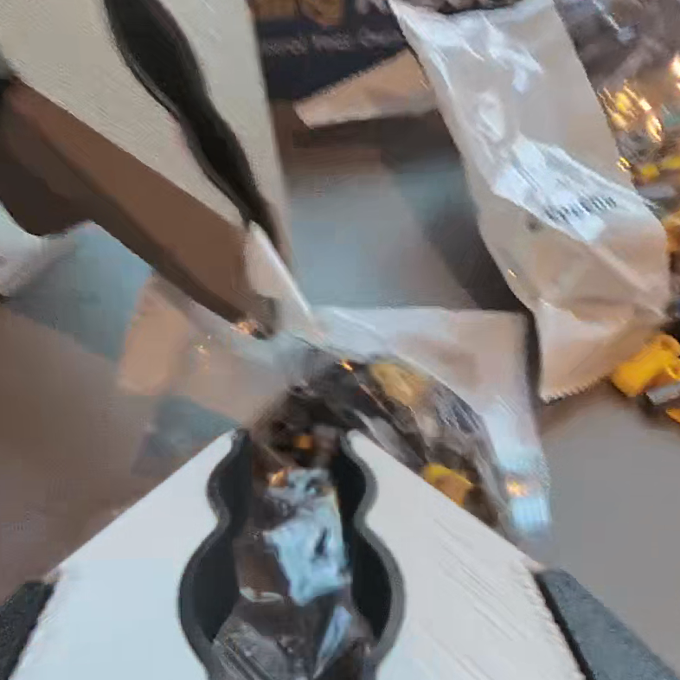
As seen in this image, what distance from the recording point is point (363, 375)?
158 mm

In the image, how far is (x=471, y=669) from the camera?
7.5cm

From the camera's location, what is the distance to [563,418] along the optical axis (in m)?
0.214

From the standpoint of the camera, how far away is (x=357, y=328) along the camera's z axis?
18.5 centimetres
